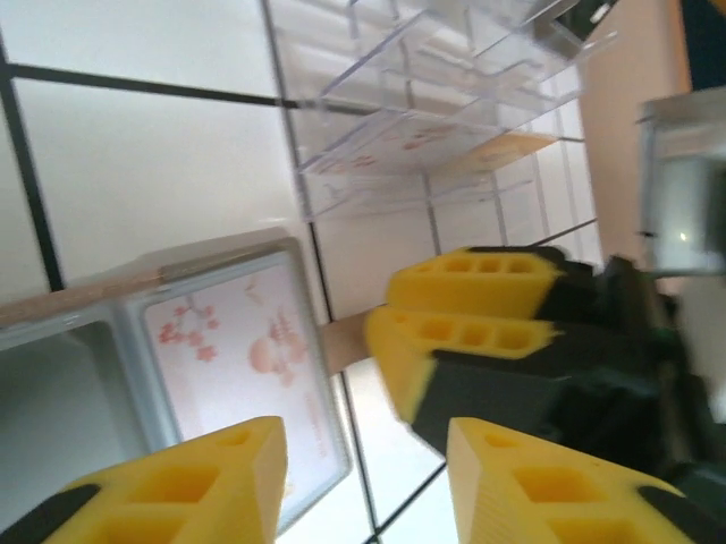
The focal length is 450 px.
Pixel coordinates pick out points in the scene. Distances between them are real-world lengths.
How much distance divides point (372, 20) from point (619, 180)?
488 millimetres

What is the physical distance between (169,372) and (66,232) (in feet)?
0.160

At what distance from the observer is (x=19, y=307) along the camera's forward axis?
0.116 meters

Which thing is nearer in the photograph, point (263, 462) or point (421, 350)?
point (263, 462)

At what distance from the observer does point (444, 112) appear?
28.9cm

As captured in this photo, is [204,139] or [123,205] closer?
[123,205]

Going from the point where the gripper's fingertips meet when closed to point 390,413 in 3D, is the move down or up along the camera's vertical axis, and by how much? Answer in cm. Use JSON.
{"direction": "down", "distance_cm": 3.5}

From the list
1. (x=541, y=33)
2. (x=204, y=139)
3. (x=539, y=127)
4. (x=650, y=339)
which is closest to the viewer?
(x=650, y=339)

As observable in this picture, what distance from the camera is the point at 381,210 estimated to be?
9.20 inches

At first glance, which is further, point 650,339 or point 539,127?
point 539,127

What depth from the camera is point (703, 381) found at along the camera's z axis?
0.400ft

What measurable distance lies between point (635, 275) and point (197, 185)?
0.158 metres

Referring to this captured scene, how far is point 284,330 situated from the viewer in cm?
16.3

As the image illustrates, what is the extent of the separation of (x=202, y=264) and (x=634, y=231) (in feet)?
2.013

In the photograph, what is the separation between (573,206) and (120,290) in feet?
1.578

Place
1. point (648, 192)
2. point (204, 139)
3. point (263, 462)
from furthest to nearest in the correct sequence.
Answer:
point (204, 139), point (648, 192), point (263, 462)

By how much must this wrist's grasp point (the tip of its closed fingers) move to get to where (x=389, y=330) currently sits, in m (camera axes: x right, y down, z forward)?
(0.008, -0.015, 0.059)

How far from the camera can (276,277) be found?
16.8cm

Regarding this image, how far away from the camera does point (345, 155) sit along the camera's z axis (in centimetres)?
18.4

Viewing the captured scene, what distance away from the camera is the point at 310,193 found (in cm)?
19.7

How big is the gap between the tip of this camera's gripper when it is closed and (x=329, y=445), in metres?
0.093

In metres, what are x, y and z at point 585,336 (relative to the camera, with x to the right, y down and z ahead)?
(0.066, 0.018, 0.131)

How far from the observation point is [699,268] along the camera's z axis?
0.109 m

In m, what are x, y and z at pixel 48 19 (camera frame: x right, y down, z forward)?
(-0.089, -0.073, 0.127)

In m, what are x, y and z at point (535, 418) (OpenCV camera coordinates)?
(0.051, 0.042, 0.129)

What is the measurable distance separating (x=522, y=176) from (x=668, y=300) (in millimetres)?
258

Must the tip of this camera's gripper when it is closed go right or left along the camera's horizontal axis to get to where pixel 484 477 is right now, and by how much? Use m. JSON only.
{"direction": "right", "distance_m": 0.018}
